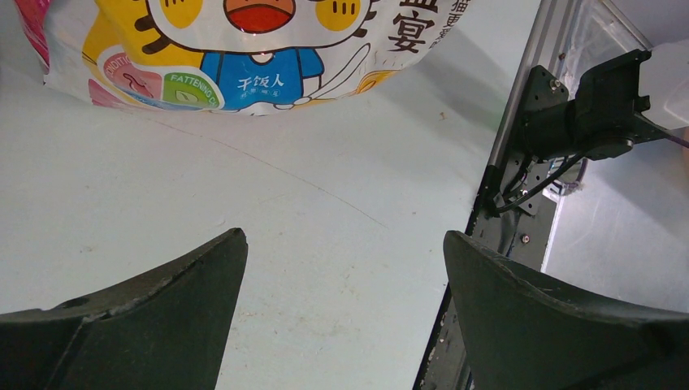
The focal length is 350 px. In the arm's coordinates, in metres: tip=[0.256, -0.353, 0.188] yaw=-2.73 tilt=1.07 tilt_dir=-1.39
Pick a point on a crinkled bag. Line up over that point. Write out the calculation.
Crinkled bag: at (254, 57)
Spot straight below the gripper: (266, 240)
Gap right in the image ≈ -0.035 m
Gap up in the image ≈ 0.094 m
Image right, in the arm's axes = (cos(yaw), sin(yaw)) = (cos(-2.73), sin(-2.73)) = (-0.916, -0.400)
Image up, in the arm's axes = (-sin(yaw), cos(yaw)) = (0.400, -0.916)
Move = gap right · image right + gap up · image up = -0.035 · (-0.916, -0.400) + 0.094 · (0.400, -0.916) = (0.070, -0.072) m
New position = tip + move = (0.256, -0.353) + (0.070, -0.072) = (0.326, -0.425) m
Length of the move = √(0.070² + (-0.072)²) = 0.100 m
Already lined up (within 0.02 m)? 0.100 ≥ 0.02, so no
